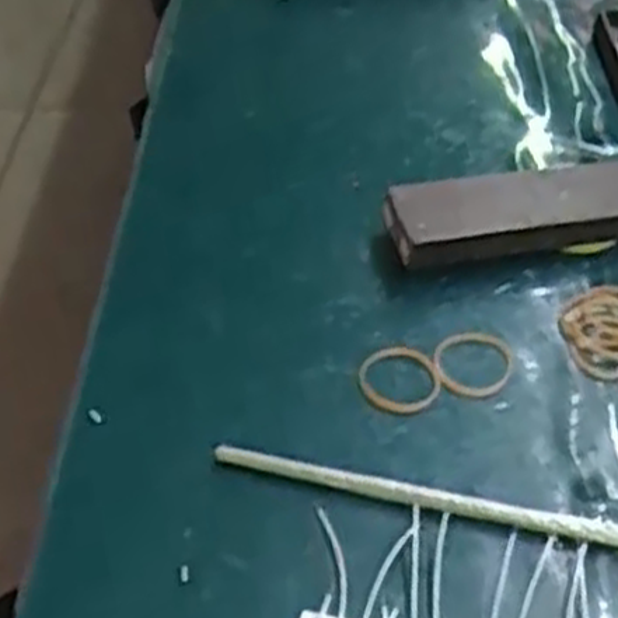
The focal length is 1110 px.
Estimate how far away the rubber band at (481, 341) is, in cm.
41.4
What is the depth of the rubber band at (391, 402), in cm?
40.4
